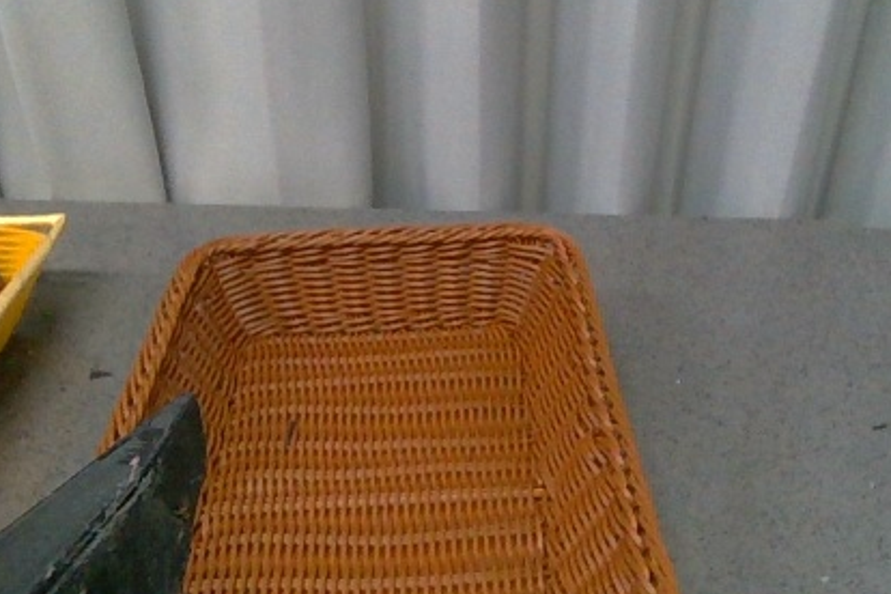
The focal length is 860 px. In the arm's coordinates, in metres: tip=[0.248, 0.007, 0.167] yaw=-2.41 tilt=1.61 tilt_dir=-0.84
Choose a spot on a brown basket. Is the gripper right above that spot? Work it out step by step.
Brown basket: pixel (386, 472)
Spot straight below the gripper: below the picture
Gap right in the picture ~ -0.059 m
Gap up in the picture ~ 0.259 m
Picture right, in the arm's axes = (cos(yaw), sin(yaw)) = (cos(-2.41), sin(-2.41)) = (-0.744, -0.668)
Picture up, in the arm's axes = (-sin(yaw), cos(yaw)) = (0.668, -0.744)
Move = gap right * picture right + gap up * picture up = -0.059 * (-0.744, -0.668) + 0.259 * (0.668, -0.744) = (0.217, -0.153) m
Goal = tip + move = (0.248, 0.007) + (0.217, -0.153) = (0.465, -0.146) m
Length of the move = sqrt(0.217**2 + (-0.153)**2) = 0.266 m
Lined up (within 0.02 m)? 0.266 >= 0.02, so no
